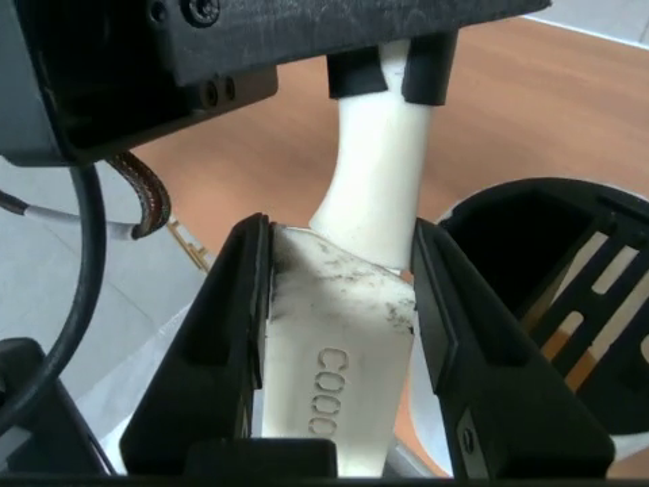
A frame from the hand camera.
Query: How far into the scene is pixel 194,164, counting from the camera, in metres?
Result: 0.695 m from the camera.
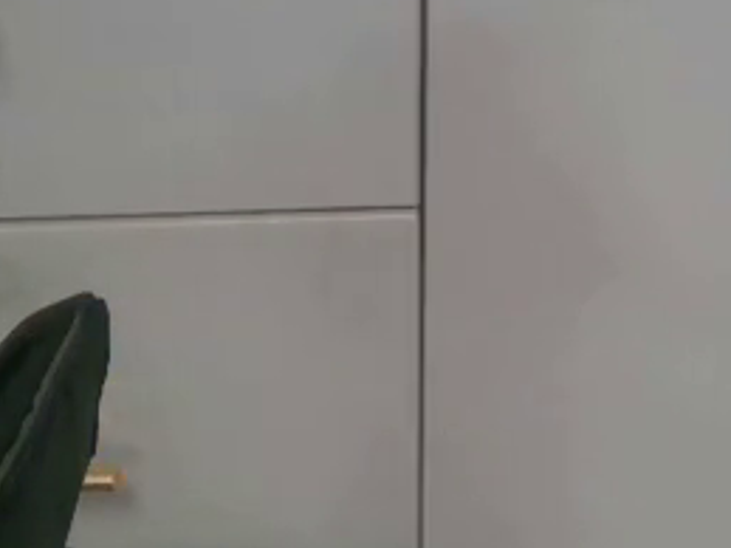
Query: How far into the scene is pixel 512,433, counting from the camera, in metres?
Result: 0.442 m from the camera.
